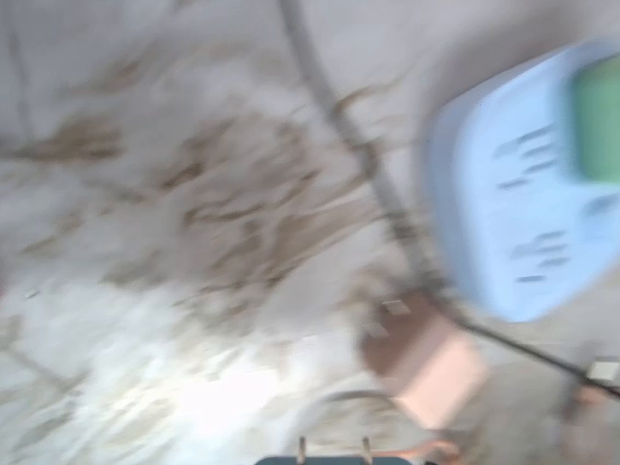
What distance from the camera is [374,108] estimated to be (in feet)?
0.527

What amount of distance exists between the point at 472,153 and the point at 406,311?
0.069m

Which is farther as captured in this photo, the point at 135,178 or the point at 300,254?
the point at 300,254

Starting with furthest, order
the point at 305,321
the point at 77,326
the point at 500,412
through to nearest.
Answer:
the point at 500,412
the point at 305,321
the point at 77,326

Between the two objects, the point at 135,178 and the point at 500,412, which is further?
the point at 500,412

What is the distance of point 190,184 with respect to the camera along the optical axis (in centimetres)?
14.1

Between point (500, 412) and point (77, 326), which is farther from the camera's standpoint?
point (500, 412)

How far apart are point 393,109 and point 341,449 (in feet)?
0.512

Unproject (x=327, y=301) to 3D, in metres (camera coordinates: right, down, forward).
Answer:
(0.008, 0.030, 0.165)

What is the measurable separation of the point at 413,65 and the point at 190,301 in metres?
0.131

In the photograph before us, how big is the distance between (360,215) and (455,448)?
0.151 metres

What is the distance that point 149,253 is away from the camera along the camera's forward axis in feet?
0.455

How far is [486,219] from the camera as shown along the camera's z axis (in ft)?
0.500

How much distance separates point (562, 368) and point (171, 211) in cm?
25.5

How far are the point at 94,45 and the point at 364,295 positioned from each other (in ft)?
0.436

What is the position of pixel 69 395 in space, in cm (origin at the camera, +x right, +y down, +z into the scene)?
(-8.9, 5.7, 13.5)

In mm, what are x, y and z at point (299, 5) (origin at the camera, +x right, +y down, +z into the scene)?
(-3, -77, 146)

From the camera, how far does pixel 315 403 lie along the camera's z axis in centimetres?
17.0

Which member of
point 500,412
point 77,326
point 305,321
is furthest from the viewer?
point 500,412

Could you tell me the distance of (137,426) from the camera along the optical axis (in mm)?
144

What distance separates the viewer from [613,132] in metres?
0.130

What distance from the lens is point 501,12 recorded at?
6.93 inches

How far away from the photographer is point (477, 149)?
146 millimetres
